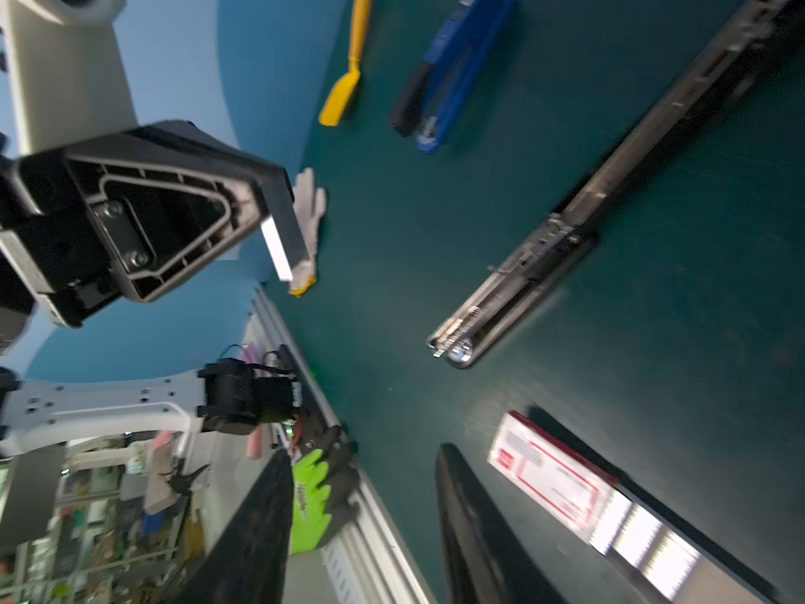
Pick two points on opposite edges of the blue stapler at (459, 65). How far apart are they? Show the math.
True span: about 5.6 cm
Opposite edges: (428, 48), (478, 76)
Apparent span = sqrt((478 - 428)^2 + (76 - 48)^2) = 57 px
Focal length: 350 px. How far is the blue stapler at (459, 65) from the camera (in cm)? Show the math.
Depth = focal length * true span / apparent span = 350 * 5.6 / 57 = 34.4 cm
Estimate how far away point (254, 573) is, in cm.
6.3
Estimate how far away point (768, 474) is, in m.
0.165
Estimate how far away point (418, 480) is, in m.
0.337
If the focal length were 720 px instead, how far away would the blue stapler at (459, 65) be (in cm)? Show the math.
Depth = focal length * true span / apparent span = 720 * 5.6 / 57 = 70.7 cm
